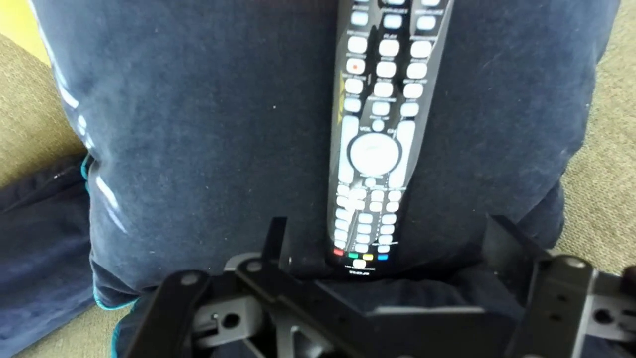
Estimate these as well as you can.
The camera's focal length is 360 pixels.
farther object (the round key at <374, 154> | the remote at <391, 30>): the round key
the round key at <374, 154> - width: 0.03 m
